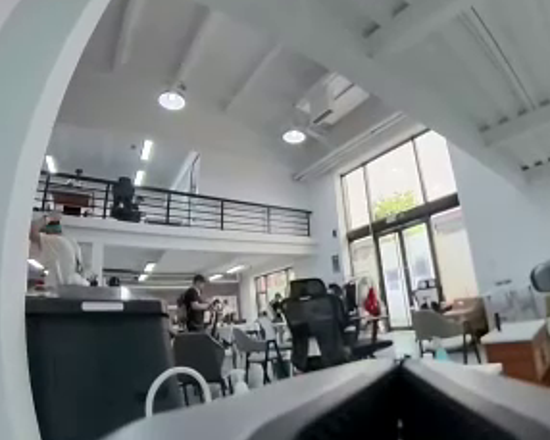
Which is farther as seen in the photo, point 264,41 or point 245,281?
point 245,281

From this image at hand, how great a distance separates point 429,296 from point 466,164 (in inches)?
99.64

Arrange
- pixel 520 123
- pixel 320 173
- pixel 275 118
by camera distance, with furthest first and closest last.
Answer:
pixel 320 173 > pixel 275 118 > pixel 520 123

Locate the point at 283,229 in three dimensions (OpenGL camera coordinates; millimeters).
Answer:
(195, -229, -7132)

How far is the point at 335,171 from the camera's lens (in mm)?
6945

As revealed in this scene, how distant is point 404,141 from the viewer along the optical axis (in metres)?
5.671

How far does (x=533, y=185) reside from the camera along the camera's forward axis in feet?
10.840

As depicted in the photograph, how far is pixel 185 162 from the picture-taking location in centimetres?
632.9

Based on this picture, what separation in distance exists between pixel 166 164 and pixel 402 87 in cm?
530.5

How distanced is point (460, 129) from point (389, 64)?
3.873ft

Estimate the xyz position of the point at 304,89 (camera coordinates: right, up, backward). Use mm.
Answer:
(471, 2588, -5596)

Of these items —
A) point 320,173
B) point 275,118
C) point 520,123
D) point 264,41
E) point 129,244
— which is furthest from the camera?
point 320,173

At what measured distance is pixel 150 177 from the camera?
6.140 meters

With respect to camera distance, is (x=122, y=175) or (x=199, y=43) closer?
(x=199, y=43)

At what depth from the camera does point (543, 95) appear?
6.285ft

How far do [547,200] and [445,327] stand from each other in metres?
3.187

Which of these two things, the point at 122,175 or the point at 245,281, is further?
the point at 245,281

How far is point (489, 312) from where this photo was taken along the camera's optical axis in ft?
10.989

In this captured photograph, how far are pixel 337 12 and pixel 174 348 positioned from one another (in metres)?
2.761

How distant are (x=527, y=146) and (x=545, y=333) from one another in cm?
262.5

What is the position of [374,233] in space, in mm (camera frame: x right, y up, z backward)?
(2068, -296, -5978)

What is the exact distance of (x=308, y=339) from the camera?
247.5cm

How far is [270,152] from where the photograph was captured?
7.214m
